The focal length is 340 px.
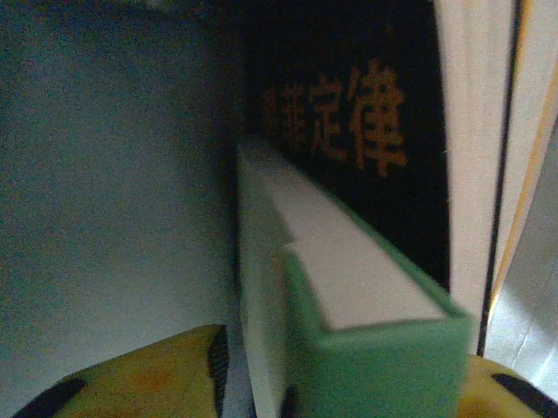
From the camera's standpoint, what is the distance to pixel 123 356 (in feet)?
0.233

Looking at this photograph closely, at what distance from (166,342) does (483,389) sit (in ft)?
0.211

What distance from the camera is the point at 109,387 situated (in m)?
0.061

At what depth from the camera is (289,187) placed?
0.088 m

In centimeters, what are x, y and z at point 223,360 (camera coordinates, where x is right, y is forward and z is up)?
(-1.5, 8.8, -3.9)

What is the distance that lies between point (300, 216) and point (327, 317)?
3.0cm

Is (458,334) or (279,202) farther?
(279,202)

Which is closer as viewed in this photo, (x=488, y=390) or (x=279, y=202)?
(x=488, y=390)

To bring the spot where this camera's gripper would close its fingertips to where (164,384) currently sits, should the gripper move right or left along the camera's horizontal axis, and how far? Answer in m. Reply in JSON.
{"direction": "left", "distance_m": 0.022}

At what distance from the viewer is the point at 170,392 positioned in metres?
0.059

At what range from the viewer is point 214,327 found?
0.281 ft

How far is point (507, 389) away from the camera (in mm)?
57

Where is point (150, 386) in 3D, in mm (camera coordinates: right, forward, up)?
(-24, 60, -32)

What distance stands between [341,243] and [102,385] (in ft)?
0.166

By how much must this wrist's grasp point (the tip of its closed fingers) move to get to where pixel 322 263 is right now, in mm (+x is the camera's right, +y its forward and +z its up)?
(6, -34, 26)

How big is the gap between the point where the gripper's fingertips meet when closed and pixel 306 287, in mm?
45

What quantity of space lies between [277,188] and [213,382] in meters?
0.048

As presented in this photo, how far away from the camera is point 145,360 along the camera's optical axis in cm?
7.1

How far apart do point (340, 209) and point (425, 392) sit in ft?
0.128

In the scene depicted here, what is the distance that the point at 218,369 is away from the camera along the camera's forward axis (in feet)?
0.268

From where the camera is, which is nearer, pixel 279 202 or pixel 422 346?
pixel 422 346

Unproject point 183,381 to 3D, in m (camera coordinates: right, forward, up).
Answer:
(-0.018, 0.062, -0.032)

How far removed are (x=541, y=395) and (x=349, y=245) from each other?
0.040m

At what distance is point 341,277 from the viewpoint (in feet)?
0.182
